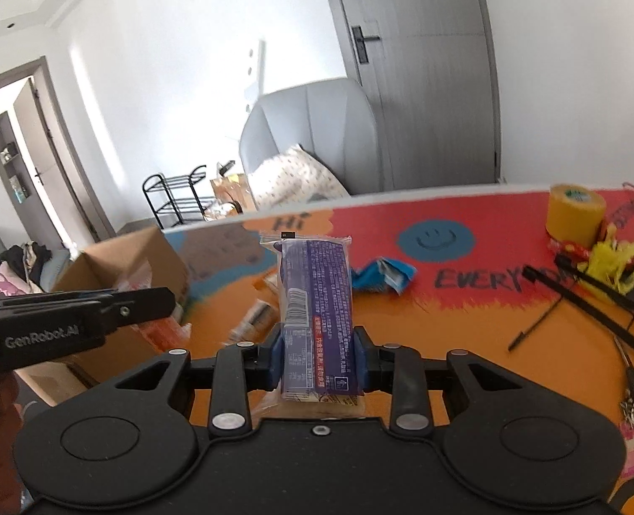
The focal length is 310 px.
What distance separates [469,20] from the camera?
119.7cm

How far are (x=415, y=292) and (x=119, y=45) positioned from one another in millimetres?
2653

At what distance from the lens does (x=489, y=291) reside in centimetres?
26.9

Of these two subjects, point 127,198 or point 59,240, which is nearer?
point 127,198

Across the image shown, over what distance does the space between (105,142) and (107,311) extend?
2.939m

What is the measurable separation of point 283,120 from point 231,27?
1164 millimetres

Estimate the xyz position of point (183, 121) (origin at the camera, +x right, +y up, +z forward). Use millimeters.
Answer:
(-959, 970, 1951)

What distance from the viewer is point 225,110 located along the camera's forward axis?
184.1 cm

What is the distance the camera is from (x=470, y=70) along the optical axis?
4.541 ft

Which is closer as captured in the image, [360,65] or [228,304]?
[228,304]

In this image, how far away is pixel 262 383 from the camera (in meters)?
0.093

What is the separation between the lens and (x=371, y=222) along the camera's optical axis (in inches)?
16.53

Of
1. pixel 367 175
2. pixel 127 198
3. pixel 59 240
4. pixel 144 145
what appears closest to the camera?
pixel 367 175

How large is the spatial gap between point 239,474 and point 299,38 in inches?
76.80

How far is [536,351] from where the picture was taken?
20.2 cm

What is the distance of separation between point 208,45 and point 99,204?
1802 mm

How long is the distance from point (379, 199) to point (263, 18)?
1.689m

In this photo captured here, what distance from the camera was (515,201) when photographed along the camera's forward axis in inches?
14.99

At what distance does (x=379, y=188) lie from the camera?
0.910m

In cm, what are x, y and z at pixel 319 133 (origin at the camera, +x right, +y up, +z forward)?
(0.9, 40.7, 97.9)

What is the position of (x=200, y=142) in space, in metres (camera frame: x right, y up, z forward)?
(-0.837, 0.822, 2.028)

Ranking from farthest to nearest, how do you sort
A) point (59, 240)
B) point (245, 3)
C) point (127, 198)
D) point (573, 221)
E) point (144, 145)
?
point (59, 240), point (127, 198), point (144, 145), point (245, 3), point (573, 221)

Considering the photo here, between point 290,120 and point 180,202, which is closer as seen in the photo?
point 290,120
